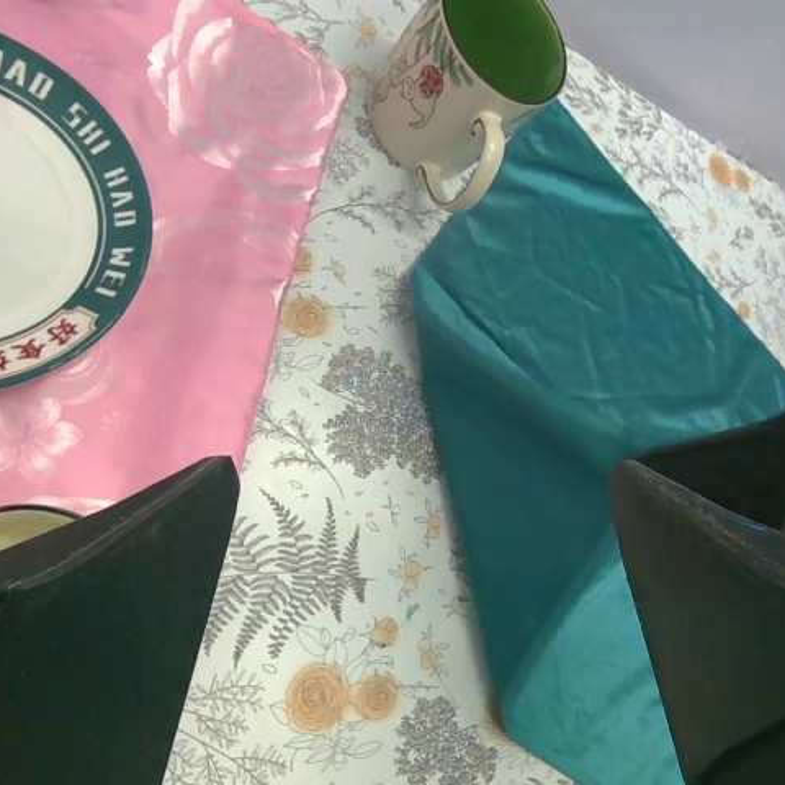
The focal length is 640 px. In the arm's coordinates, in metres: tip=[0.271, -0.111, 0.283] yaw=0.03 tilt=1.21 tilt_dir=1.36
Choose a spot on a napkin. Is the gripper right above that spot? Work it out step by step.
Napkin: pixel (223, 105)
Where the gripper would land: (174, 528)
Offset right in the picture: about -0.004 m
Offset up in the picture: about 0.266 m
Picture right, in the arm's axes = (cos(yaw), sin(yaw)) = (cos(0.03), sin(0.03)) = (1.000, 0.030)
Picture up, in the arm's axes = (-sin(yaw), cos(yaw)) = (-0.030, 1.000)
Move = offset right * picture right + offset up * picture up = -0.004 * (1.000, 0.030) + 0.266 * (-0.030, 1.000) = (-0.012, 0.266) m
New position = tip + move = (0.271, -0.111) + (-0.012, 0.266) = (0.259, 0.155) m
Length of the move = sqrt((-0.012)^2 + 0.266^2) = 0.266 m
Lined up (within 0.02 m)? 0.266 >= 0.02, so no
